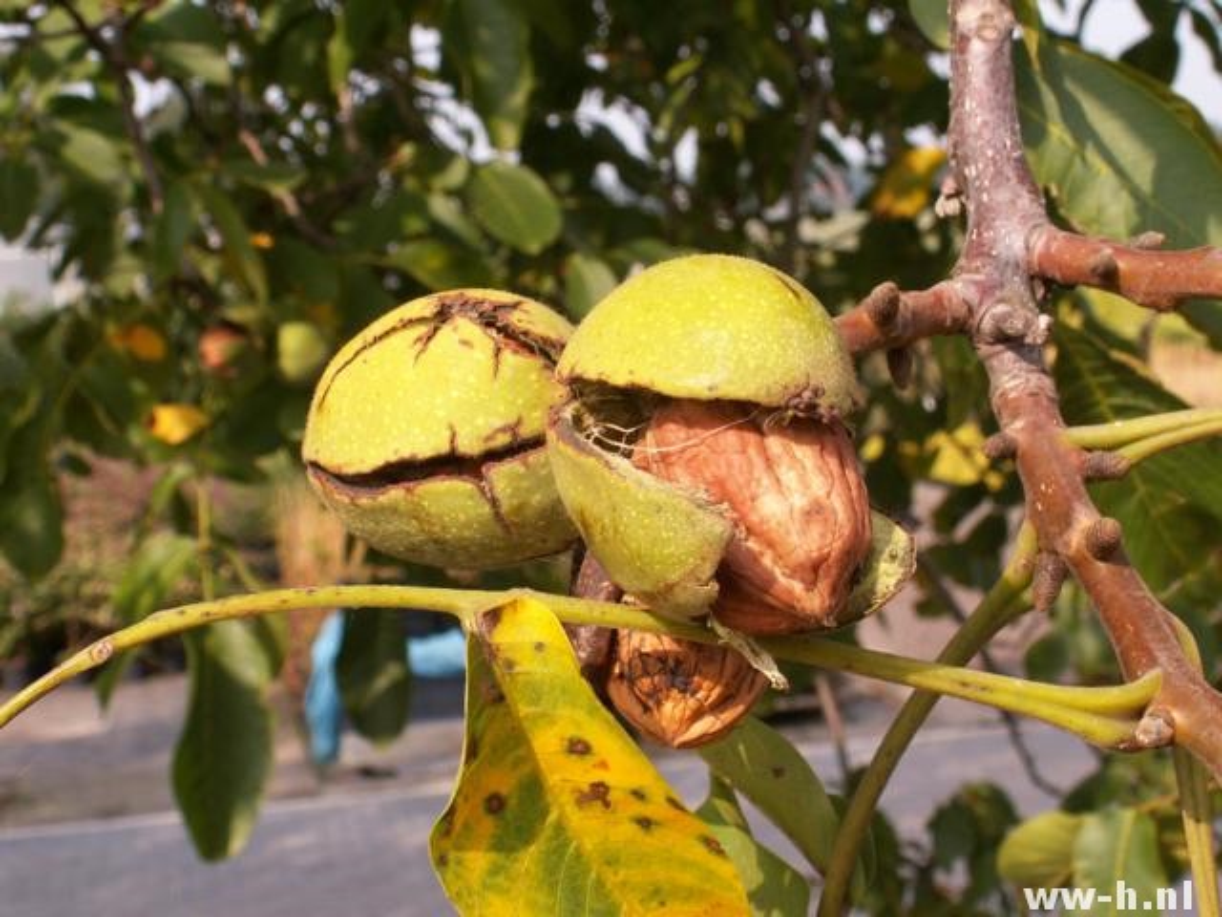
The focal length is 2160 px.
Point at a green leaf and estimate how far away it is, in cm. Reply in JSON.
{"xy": [224, 738], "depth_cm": 56.8}
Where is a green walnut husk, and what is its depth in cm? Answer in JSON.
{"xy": [697, 363], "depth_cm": 30.5}
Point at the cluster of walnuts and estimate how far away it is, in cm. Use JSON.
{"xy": [623, 467], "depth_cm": 29.7}
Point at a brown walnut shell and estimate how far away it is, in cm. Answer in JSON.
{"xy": [770, 509], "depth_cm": 30.2}
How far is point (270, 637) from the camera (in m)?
0.59
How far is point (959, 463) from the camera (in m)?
0.69
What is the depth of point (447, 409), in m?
0.34
